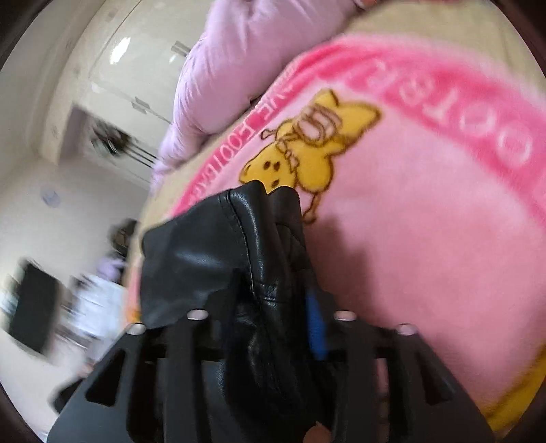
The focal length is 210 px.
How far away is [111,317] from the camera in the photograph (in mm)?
1239

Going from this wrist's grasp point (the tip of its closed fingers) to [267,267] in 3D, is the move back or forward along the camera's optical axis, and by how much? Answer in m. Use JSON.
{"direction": "back", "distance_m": 0.025}

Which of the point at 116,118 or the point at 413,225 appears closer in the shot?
the point at 413,225

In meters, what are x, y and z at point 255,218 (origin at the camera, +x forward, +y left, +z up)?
(0.112, 0.008, 0.003)

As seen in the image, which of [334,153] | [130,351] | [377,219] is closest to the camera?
[130,351]

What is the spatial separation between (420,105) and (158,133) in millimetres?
2663

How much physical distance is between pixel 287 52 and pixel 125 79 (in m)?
2.351

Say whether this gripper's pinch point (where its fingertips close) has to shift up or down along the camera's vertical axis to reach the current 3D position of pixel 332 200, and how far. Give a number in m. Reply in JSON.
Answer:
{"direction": "up", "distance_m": 0.057}

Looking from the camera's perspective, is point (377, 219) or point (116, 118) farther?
point (116, 118)

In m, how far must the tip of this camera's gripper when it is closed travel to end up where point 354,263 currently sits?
0.060

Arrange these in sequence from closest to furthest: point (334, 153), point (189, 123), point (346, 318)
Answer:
point (346, 318)
point (334, 153)
point (189, 123)

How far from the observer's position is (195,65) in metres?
0.425

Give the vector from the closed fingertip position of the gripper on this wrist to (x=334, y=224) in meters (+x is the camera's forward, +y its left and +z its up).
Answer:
(0.039, -0.051, 0.037)

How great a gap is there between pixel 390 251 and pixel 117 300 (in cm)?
200.7

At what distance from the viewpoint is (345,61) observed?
0.248m

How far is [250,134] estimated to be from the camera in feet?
1.217

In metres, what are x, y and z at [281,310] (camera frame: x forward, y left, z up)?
(0.099, -0.005, -0.043)

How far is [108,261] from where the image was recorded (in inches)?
60.39

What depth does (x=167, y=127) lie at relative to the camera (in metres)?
2.092

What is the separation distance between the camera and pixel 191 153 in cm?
80.3

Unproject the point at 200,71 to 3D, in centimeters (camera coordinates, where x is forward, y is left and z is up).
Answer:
(42.7, 18.8, 41.0)

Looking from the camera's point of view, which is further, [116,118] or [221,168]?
[116,118]

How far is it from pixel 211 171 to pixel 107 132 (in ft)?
10.240

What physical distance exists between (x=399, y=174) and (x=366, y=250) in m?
0.064

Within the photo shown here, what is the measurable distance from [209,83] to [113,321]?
1.827 meters

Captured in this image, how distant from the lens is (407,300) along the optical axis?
101 millimetres

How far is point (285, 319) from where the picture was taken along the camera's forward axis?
0.321 ft
